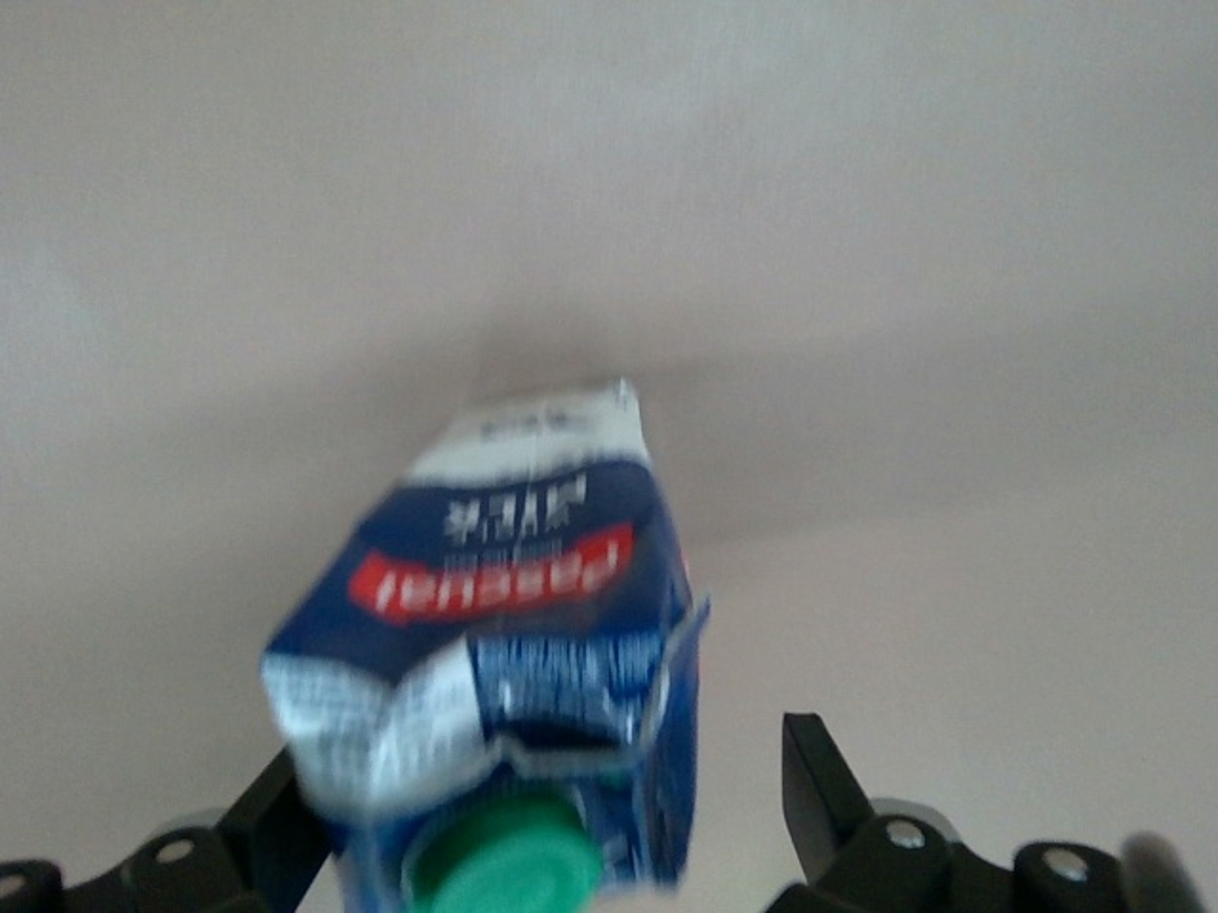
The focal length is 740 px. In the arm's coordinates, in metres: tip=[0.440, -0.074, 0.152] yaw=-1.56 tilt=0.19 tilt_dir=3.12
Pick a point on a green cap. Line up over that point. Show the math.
Green cap: at (499, 853)
Spot straight below the gripper: (585, 494)
Offset right in the picture ~ -0.007 m
Offset up in the picture ~ 0.015 m (measured in the arm's xy plane; from this camera angle, the point appears below the landing spot)
Picture right, in the arm's axes = (cos(yaw), sin(yaw)) = (cos(-1.56), sin(-1.56)) = (0.011, -1.000)
Picture up, in the arm's axes = (-sin(yaw), cos(yaw)) = (1.000, 0.011)
Move = offset right * picture right + offset up * picture up = -0.007 * (0.011, -1.000) + 0.015 * (1.000, 0.011) = (0.015, 0.007) m
Goal = tip + move = (0.440, -0.074) + (0.015, 0.007) = (0.455, -0.067) m
Distance to move = sqrt(0.015**2 + 0.007**2) = 0.017 m
Lined up before the move (within 0.02 m)? 0.017 < 0.02, so yes
